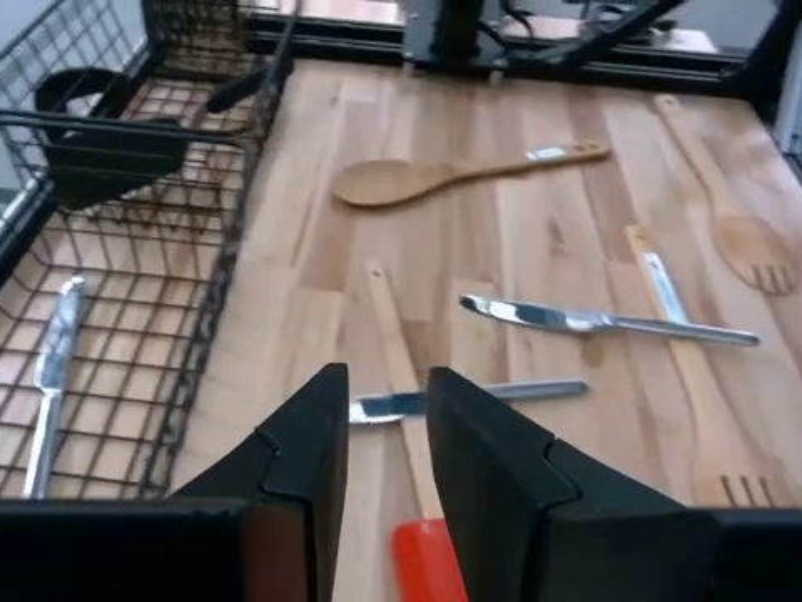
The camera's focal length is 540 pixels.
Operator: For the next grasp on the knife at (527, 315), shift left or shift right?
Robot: right
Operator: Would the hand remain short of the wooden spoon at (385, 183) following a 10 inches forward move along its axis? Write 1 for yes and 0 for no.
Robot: 1
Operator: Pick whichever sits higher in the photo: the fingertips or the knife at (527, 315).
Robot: the knife at (527, 315)
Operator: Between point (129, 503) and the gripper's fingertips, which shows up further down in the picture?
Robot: point (129, 503)
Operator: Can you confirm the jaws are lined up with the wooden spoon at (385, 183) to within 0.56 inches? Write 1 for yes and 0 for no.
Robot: 0
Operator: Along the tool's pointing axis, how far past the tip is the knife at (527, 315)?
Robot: 12.3 inches
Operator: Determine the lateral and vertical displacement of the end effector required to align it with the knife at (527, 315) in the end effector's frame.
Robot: 5.4 inches right, 3.9 inches down
